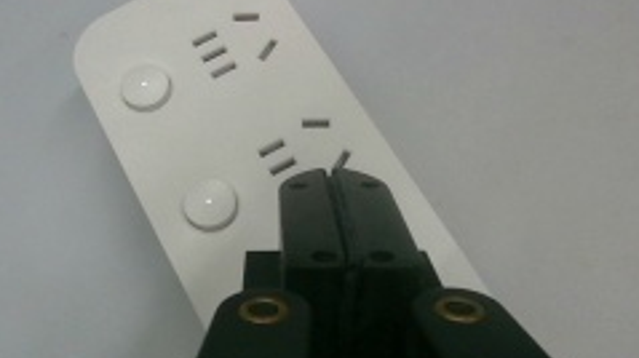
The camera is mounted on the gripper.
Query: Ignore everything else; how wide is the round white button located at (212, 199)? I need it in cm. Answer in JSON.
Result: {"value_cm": 1.4}
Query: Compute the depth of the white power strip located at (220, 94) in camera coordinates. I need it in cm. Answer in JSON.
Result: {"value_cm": 16.6}
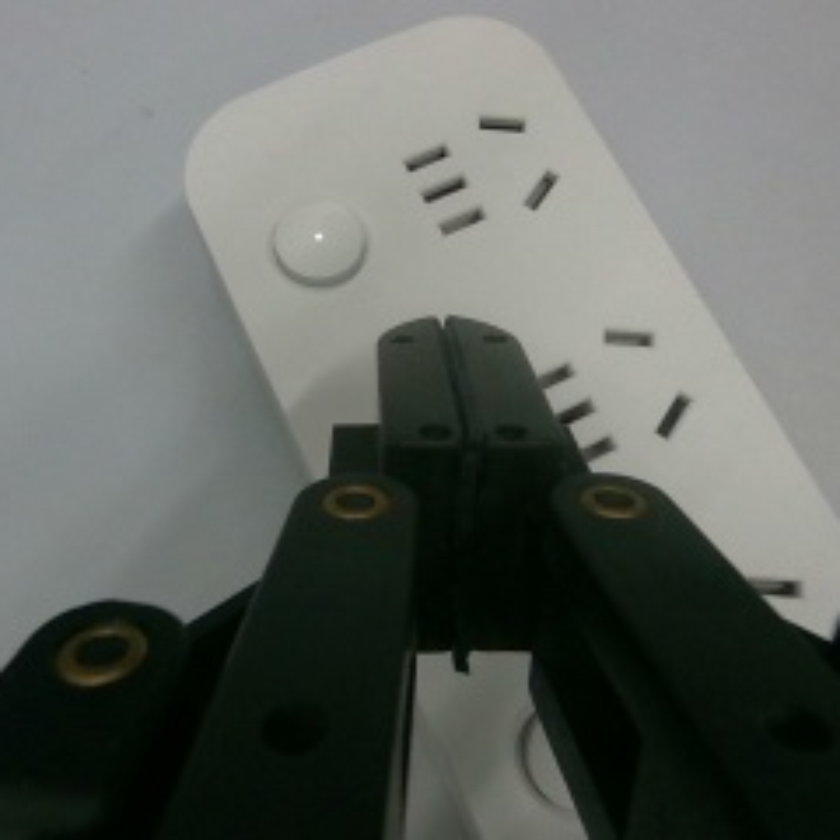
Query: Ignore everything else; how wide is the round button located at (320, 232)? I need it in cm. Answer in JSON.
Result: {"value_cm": 1.4}
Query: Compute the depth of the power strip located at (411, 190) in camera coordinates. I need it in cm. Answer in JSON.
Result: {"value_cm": 12.4}
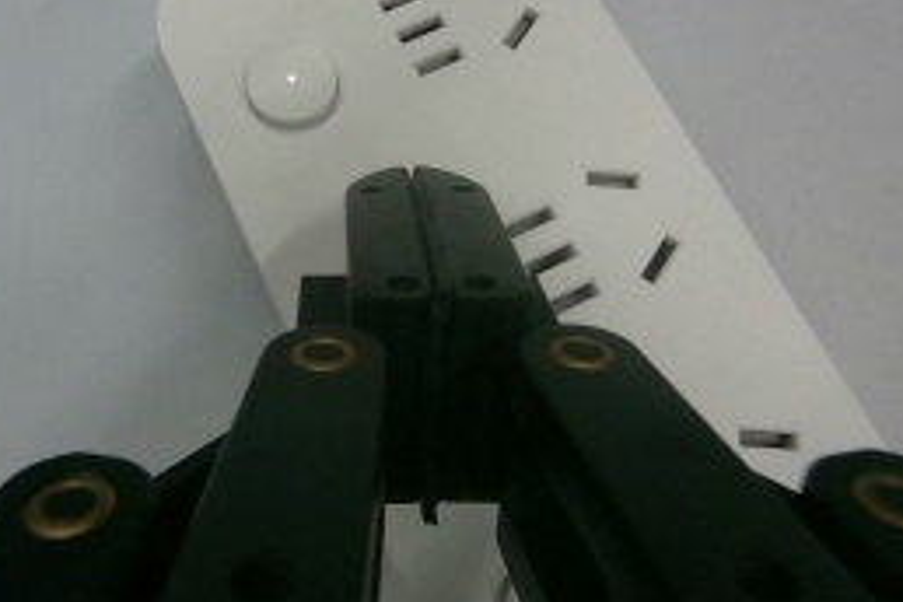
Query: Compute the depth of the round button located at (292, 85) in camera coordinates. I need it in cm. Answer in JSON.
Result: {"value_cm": 11.7}
